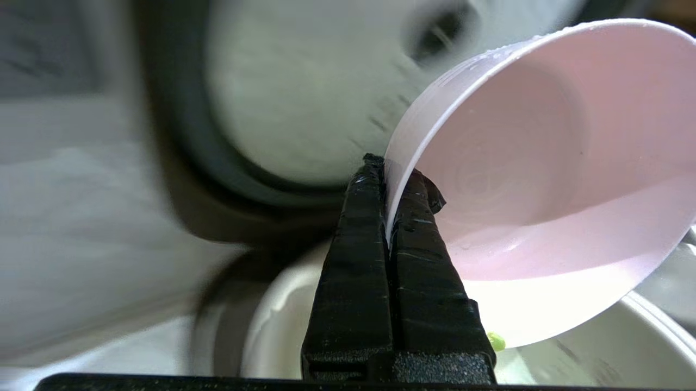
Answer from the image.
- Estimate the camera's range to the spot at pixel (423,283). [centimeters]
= 8.3
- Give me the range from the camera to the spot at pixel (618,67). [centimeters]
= 12.2
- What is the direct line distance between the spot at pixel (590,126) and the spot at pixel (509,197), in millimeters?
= 46
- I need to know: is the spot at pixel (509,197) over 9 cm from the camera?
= yep
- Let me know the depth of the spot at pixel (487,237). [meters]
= 0.179
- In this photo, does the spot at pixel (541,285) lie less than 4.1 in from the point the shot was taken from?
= nope
